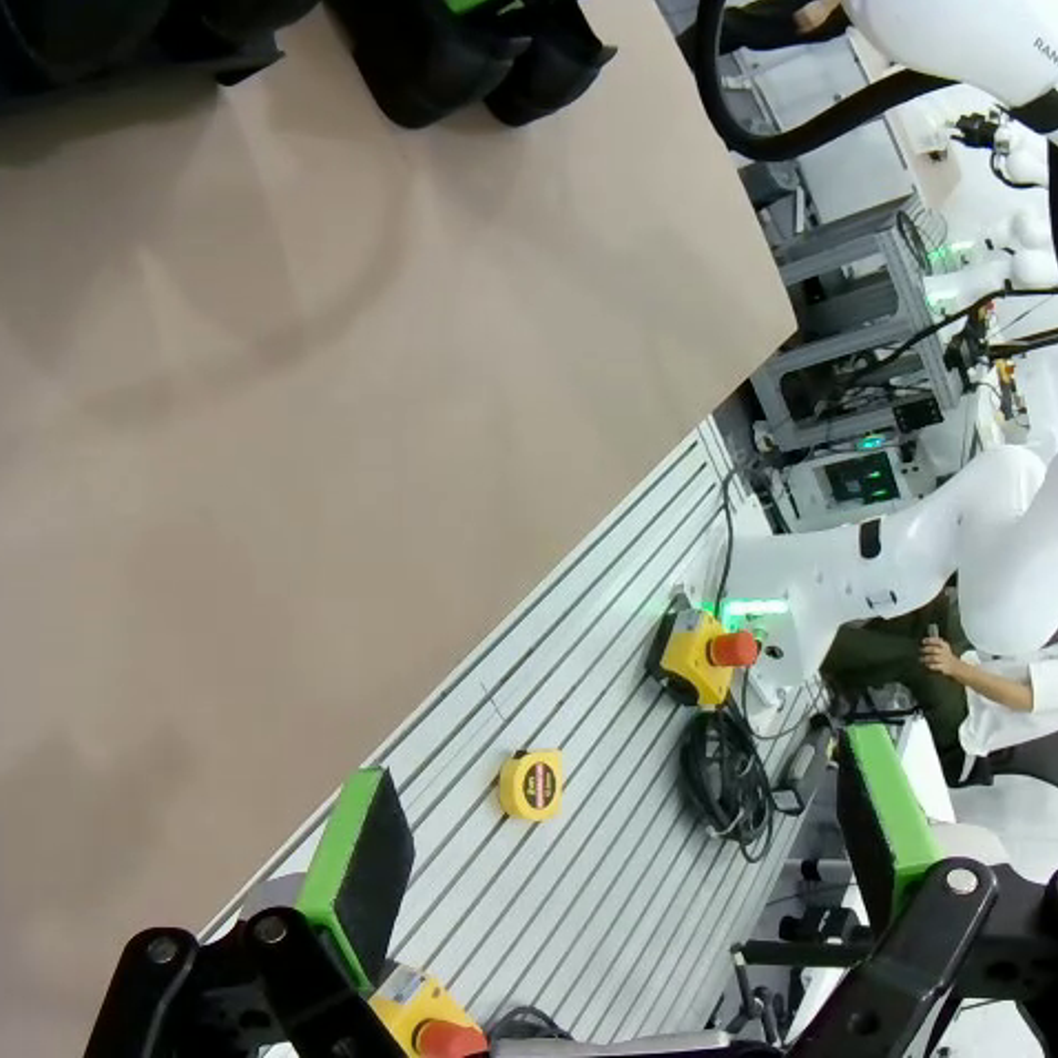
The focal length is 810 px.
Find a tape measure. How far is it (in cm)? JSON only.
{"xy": [530, 780], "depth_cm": 66.6}
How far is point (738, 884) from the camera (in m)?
0.920
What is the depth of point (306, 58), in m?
0.429
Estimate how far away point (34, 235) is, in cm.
29.1
